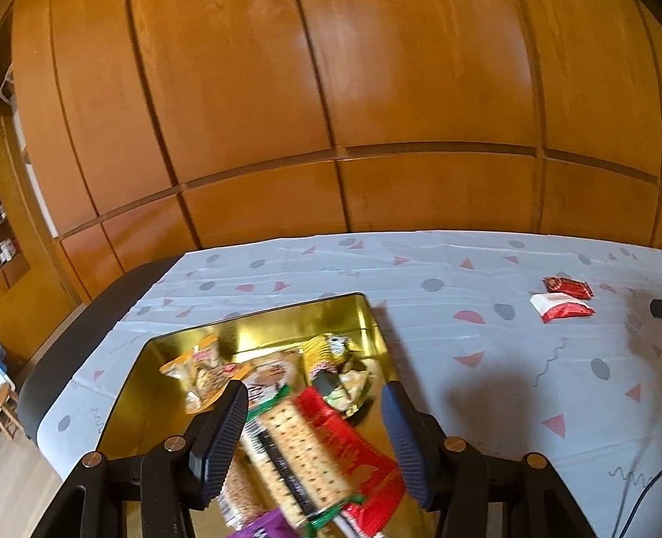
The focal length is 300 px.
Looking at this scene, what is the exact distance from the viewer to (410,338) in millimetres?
306

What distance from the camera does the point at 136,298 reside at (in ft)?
1.738

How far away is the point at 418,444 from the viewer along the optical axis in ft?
0.233

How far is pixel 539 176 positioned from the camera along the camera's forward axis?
44.0 cm

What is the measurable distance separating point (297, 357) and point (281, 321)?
5.0 centimetres

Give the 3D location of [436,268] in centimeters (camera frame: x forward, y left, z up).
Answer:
(40.8, -15.2, 0.3)

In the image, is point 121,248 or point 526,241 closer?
point 526,241

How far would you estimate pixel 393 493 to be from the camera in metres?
0.156

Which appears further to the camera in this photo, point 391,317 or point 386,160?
point 386,160

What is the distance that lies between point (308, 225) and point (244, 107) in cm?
28.0

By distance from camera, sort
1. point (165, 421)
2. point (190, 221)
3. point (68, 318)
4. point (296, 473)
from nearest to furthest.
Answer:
1. point (296, 473)
2. point (165, 421)
3. point (190, 221)
4. point (68, 318)

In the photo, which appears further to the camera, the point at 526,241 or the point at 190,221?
the point at 190,221

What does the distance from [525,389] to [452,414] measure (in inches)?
3.14

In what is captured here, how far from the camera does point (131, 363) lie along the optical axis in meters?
0.348

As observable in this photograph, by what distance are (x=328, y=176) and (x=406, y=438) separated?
521 millimetres

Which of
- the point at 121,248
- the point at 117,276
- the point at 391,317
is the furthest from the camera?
the point at 117,276

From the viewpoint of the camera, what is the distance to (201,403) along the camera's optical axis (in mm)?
244

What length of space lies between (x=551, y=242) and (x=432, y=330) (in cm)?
33.7

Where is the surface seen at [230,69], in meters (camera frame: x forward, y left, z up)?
(0.456, 0.183, 0.395)

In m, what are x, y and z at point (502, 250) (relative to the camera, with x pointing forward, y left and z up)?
(0.430, -0.283, 0.039)

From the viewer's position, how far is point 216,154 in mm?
562

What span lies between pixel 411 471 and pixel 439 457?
0.42 inches

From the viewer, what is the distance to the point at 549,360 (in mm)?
236
